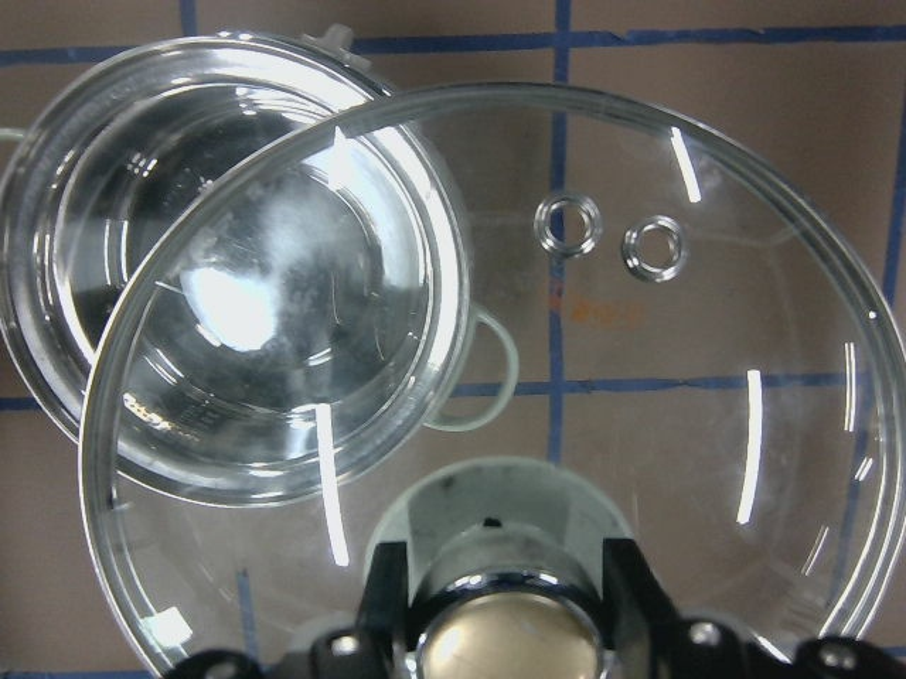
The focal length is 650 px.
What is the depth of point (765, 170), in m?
0.186
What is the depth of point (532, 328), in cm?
46.1
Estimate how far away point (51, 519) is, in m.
0.512
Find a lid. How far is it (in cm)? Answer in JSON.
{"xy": [705, 409], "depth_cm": 45.3}
